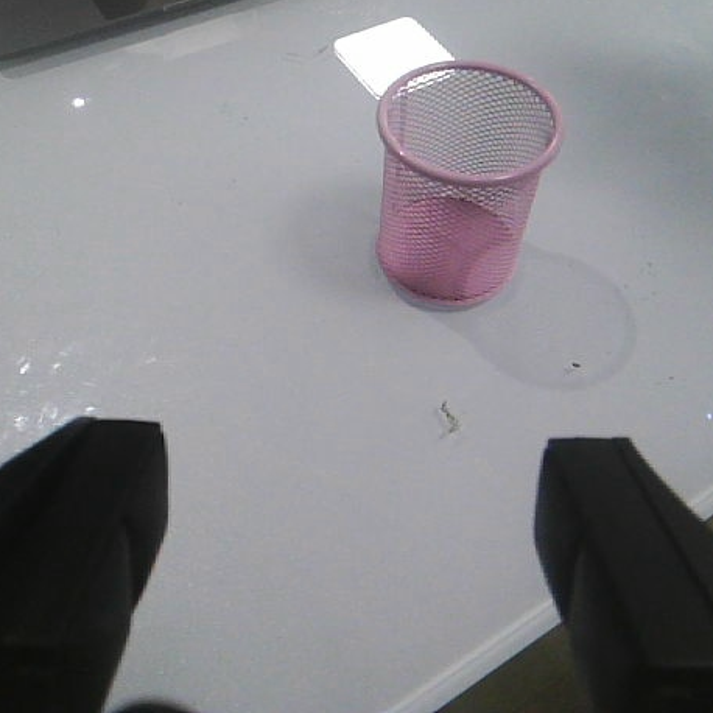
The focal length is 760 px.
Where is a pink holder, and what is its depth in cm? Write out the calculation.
Position in the image: (472, 133)
Edges: (468, 304), (470, 63)
Span in pixels = sqrt((470 - 468)^2 + (304 - 63)^2) = 241 px
Real span ≈ 12.5 cm
Depth = focal length * real span / span in pixels = 760 * 12.5 / 241 = 39.4 cm
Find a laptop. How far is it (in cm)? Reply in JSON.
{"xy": [25, 8], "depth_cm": 56.1}
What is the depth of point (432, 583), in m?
0.332
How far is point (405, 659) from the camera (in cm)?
31.4
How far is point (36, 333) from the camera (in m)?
0.404
